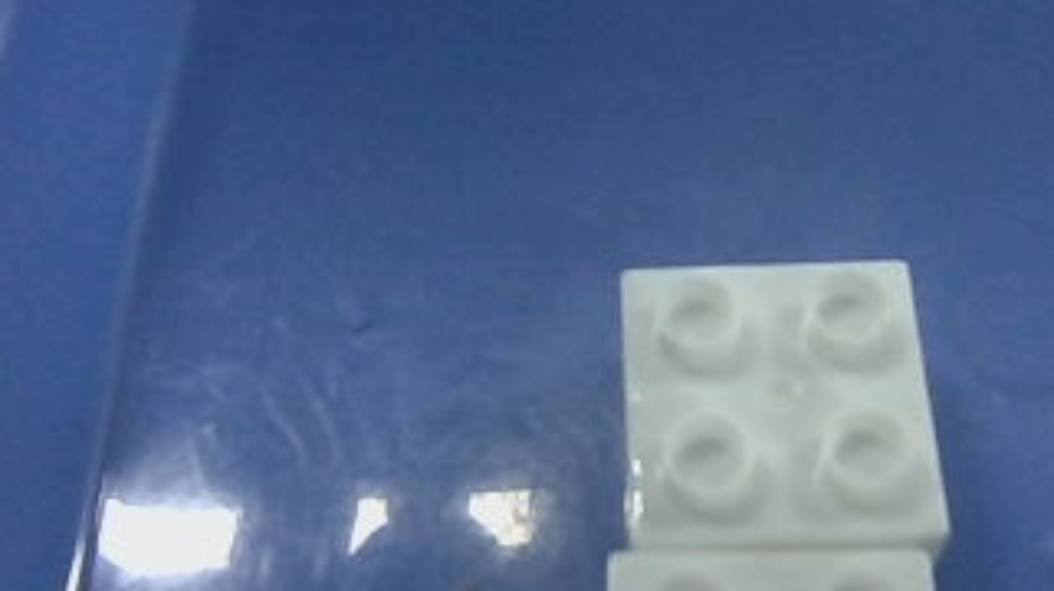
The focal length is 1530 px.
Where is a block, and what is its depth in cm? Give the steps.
Pixel: (776, 382)
Edge pixels: (628, 415), (927, 406)
Apparent size = sqrt((927 - 628)^2 + (415 - 406)^2) = 299 px
True size ≈ 3.1 cm
Depth = focal length * true size / apparent size = 1530 * 3.1 / 299 = 15.9 cm
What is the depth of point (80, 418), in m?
0.179
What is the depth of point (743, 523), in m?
0.154
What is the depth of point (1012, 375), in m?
0.184
